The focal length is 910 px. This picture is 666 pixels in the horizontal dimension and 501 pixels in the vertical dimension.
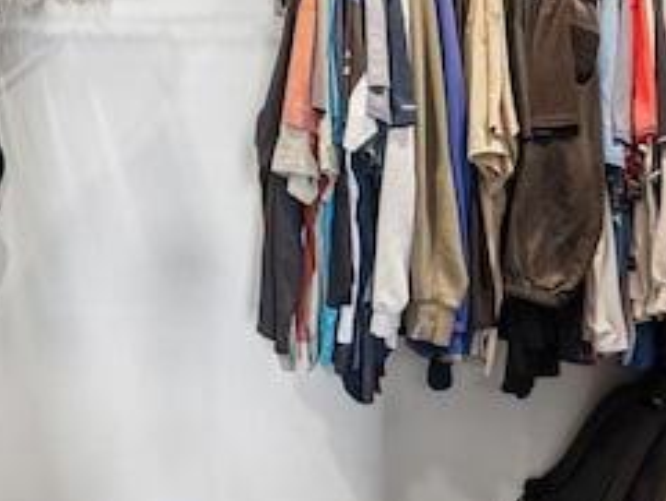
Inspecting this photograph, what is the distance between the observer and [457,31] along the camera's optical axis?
1901 mm

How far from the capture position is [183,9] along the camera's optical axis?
7.56 feet

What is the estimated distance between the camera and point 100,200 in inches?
91.8

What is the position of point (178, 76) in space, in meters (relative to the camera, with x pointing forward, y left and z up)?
(2.32, 0.41, 0.45)

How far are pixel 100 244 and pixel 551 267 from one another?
1.14 metres

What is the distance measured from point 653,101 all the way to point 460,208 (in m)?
0.44

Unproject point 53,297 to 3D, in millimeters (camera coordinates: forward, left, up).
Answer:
(2342, 736, -122)

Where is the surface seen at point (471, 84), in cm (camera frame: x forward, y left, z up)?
(186, -27, 34)

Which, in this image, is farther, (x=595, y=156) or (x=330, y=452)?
(x=330, y=452)

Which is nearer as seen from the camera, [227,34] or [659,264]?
[659,264]

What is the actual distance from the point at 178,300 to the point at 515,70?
1043 mm

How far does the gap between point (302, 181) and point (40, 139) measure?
0.82 meters

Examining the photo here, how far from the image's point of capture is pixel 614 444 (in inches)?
90.3

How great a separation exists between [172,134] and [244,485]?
942 millimetres

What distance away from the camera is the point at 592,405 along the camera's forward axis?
2493 millimetres

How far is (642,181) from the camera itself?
75.2 inches

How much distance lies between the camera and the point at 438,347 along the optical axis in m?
1.97

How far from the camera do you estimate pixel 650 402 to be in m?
2.29

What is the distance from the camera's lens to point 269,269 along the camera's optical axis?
198 centimetres

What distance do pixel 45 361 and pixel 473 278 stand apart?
1.15m
